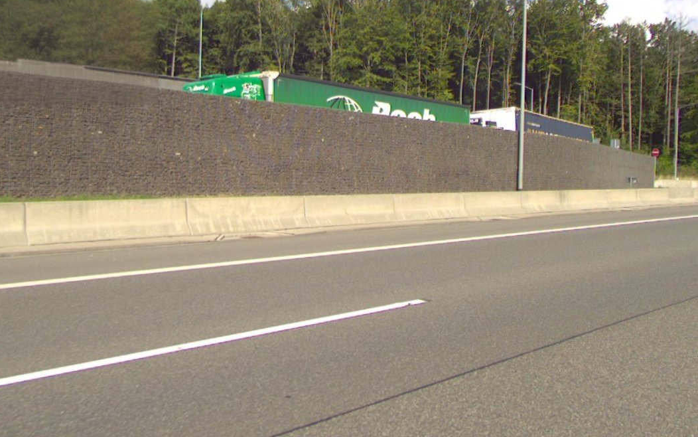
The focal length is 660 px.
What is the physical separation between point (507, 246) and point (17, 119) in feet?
37.4

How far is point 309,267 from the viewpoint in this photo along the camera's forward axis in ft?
33.0

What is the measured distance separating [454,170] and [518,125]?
11076 millimetres

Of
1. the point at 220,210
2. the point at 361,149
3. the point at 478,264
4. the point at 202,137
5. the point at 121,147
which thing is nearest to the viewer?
the point at 478,264

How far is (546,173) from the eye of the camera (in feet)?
109

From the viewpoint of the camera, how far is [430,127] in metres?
26.3

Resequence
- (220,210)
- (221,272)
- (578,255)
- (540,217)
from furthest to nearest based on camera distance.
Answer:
(540,217) → (220,210) → (578,255) → (221,272)

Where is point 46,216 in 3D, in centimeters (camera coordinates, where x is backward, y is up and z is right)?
(-1195, 3, -569)

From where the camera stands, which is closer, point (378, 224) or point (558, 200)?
point (378, 224)

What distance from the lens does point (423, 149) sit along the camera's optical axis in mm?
26050

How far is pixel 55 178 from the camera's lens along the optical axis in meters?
15.7

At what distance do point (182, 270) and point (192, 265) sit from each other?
0.57m

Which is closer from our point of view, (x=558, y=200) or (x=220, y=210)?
(x=220, y=210)

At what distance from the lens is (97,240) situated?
12333 mm

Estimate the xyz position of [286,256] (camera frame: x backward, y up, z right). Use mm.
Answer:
(-11331, -631, -1088)

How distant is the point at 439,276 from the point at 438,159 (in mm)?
17776

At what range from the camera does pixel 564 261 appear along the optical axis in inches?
454

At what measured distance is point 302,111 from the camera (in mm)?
21405

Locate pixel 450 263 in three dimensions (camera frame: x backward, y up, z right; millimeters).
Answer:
(-10866, -679, 1600)

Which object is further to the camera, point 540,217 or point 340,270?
point 540,217

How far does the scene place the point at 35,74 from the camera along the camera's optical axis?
49.4 feet

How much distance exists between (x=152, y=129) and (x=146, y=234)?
16.8ft

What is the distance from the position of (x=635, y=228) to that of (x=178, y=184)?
40.2 ft
